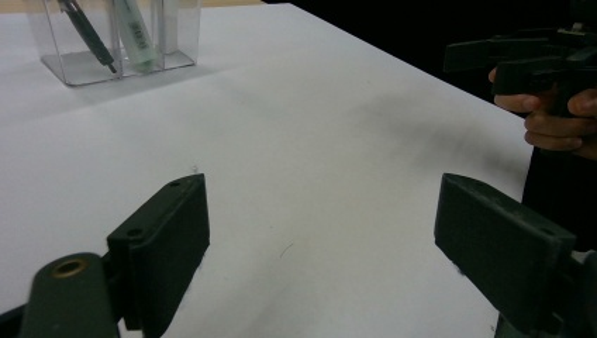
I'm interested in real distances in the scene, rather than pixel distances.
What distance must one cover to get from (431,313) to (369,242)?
0.056m

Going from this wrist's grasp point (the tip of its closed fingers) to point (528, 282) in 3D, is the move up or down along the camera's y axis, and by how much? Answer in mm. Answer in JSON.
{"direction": "down", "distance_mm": 17}

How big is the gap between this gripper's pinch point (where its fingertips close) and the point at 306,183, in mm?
128

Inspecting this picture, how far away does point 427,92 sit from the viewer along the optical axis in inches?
18.20

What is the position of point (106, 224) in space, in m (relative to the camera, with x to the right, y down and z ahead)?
(-0.109, 0.031, 0.172)

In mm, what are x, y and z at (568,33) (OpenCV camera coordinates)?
(227, -115, 256)

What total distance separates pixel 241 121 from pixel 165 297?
0.221m

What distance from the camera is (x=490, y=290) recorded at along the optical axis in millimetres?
76

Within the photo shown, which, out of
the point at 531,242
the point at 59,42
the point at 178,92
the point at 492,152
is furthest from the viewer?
the point at 492,152

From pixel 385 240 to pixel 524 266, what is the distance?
15.5 cm

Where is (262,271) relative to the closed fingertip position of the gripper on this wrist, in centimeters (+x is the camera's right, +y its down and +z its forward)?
(-3.0, 5.1, 6.3)

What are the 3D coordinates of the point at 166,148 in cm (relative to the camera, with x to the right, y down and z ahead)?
(-9.9, -1.6, 22.9)

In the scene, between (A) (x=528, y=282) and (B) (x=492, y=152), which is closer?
(A) (x=528, y=282)

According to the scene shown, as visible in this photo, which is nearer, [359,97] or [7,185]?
[7,185]

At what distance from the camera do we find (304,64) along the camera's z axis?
0.417m

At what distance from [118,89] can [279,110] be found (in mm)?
146

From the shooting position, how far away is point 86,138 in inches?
8.43

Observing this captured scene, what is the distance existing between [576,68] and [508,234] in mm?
219

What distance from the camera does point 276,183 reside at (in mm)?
232

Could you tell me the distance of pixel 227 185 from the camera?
0.218 meters

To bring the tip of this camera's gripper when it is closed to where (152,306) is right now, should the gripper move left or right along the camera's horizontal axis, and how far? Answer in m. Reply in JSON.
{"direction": "left", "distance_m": 0.042}

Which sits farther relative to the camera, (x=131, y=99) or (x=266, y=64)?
(x=266, y=64)

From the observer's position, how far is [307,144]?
0.281 m

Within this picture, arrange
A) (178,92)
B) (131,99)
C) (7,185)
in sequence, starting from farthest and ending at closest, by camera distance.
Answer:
(178,92) → (131,99) → (7,185)

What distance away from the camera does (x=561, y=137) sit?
0.278 metres

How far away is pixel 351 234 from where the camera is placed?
215 millimetres

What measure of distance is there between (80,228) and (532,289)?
0.645 feet
